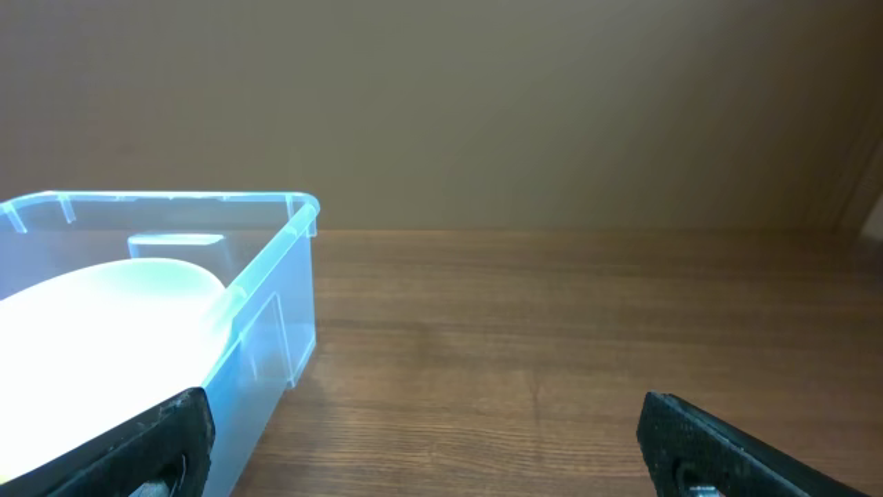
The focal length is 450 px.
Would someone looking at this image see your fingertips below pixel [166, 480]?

no

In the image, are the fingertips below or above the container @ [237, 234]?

below

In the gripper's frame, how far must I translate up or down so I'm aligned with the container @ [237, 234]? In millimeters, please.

down by 81 millimeters

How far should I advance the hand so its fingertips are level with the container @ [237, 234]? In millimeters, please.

288 millimeters

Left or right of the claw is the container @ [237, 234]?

left

